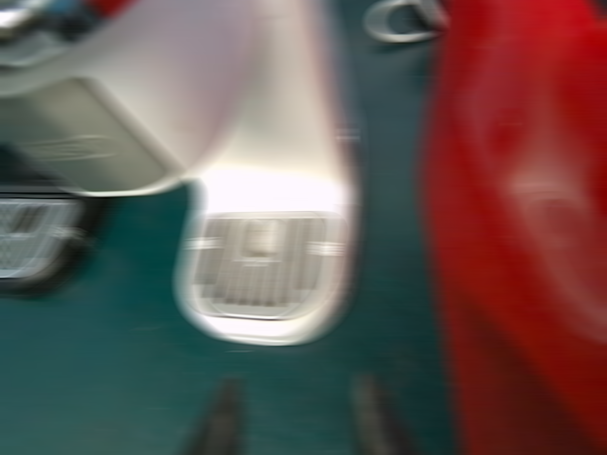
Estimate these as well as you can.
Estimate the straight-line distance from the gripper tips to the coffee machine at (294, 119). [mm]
157

